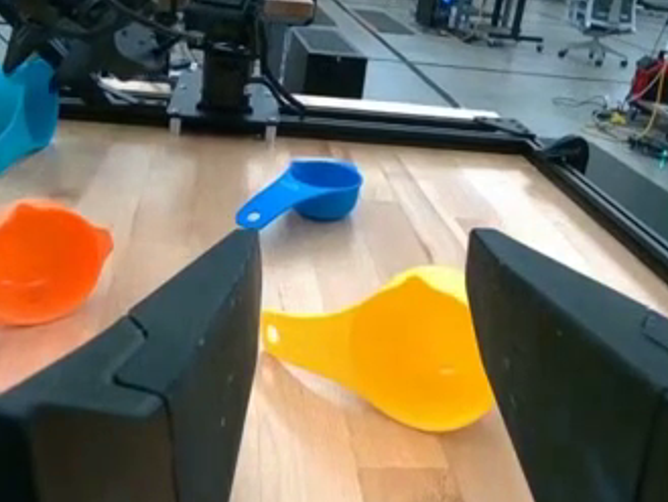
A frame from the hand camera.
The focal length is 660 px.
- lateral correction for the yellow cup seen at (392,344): right
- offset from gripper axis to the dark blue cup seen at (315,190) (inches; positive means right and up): (-0.2, -6.3)
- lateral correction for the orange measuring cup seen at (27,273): left
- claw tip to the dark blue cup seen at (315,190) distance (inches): 17.2
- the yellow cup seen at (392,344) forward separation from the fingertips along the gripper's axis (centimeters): 19.7
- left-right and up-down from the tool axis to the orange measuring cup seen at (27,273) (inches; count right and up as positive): (-7.0, -5.8)
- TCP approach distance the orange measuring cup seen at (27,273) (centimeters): 24.6
